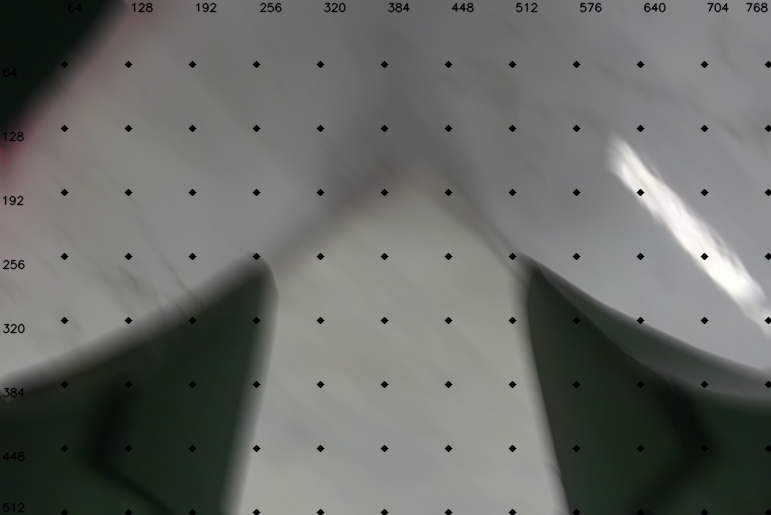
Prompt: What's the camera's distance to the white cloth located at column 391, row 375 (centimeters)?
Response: 19.3 cm.

